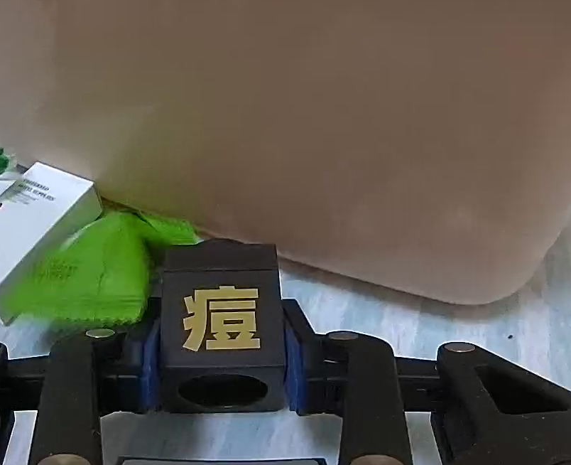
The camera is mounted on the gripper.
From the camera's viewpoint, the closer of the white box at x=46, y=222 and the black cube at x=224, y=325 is the black cube.
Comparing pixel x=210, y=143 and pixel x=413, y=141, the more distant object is pixel x=210, y=143.
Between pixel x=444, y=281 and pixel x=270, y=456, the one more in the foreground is pixel x=270, y=456.
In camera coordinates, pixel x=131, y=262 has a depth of 141 millimeters.
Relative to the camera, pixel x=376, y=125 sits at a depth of 124 millimeters.
